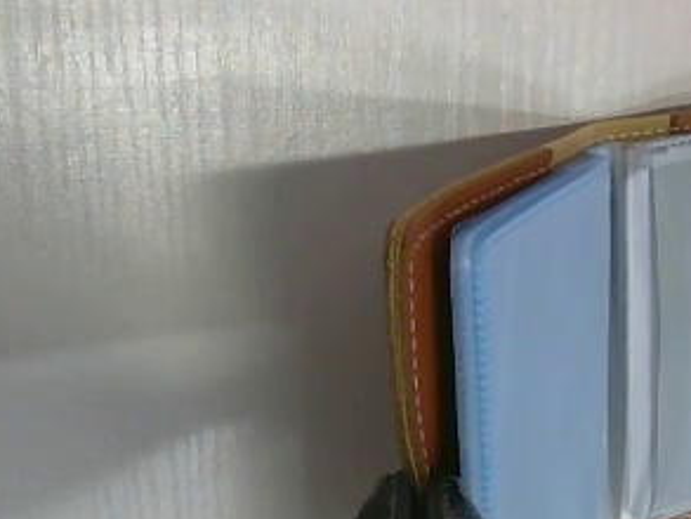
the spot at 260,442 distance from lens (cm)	16.7
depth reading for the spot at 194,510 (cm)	16.4
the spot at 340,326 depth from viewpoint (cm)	17.0
